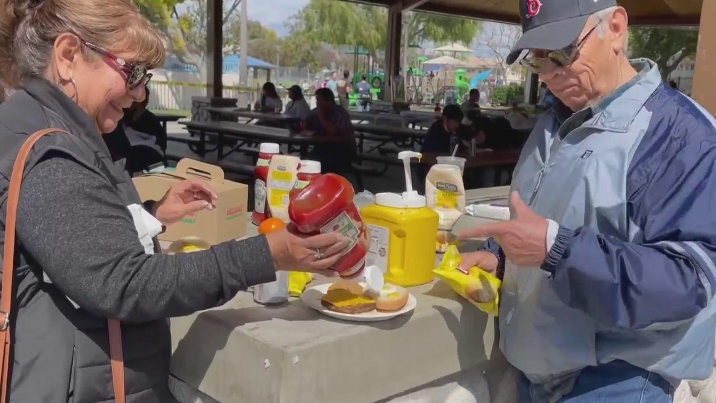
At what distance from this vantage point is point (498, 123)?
891 centimetres

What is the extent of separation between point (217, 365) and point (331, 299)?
11.6 inches

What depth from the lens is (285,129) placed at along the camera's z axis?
9632 mm

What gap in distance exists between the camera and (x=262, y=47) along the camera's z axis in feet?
195

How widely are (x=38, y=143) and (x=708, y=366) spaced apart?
1.55m

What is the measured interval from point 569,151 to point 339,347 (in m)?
0.68

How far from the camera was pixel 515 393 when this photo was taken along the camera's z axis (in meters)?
2.02

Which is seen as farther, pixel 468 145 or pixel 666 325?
pixel 468 145

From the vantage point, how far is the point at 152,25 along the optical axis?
4.87 ft

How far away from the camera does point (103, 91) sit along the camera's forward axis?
1.41m

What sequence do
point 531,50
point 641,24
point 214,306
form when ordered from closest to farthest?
point 214,306, point 531,50, point 641,24

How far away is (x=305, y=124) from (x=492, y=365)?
669 cm

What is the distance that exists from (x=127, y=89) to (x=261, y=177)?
79 cm

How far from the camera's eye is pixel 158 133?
6.73 m

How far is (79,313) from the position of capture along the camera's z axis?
4.27 feet

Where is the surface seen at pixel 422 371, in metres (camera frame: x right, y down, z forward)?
(0.16, 0.41, 1.67)

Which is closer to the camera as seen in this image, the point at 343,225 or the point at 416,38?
the point at 343,225

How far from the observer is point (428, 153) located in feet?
23.0

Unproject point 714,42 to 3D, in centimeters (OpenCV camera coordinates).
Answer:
(154, -68, 290)

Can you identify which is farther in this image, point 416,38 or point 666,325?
point 416,38

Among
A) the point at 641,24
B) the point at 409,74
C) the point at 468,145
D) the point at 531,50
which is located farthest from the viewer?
the point at 409,74

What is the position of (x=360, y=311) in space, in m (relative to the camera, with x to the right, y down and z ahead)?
(0.01, 0.25, 1.58)

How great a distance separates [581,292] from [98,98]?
1.05 m
